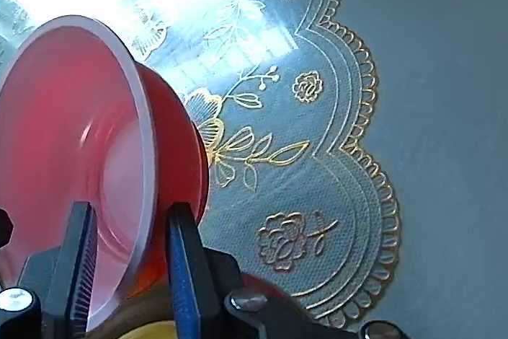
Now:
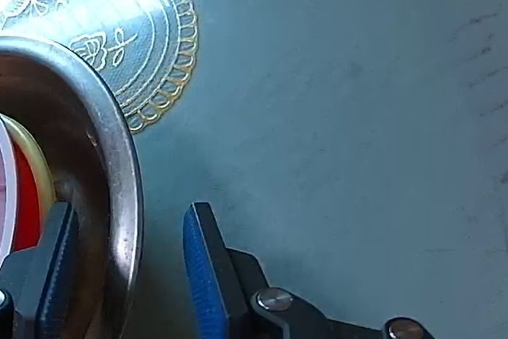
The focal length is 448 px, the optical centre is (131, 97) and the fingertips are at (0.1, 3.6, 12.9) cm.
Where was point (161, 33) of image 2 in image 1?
[362, 220]
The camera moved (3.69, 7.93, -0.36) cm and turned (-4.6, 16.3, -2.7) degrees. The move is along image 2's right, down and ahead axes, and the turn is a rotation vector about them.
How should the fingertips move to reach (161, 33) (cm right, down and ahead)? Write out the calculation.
In image 1: (362, 220)
Lens distortion: too large to triangulate
Estimated depth ≈ 22.1 cm
Right of the camera = (x − centre x) × depth / focal length = (161 − 131) × 22.1 / 448 = 1.5 cm
Down from the camera = (y − centre y) × depth / focal length = (33 − 97) × 22.1 / 448 = -3.2 cm
Offset = (right, down, depth) − fingertips = (1.5, -3.2, 22.1) − (0.1, 3.6, 12.9) = (1.4, -6.8, 9.2) cm
If I closed now, would that point be between the fingertips? no
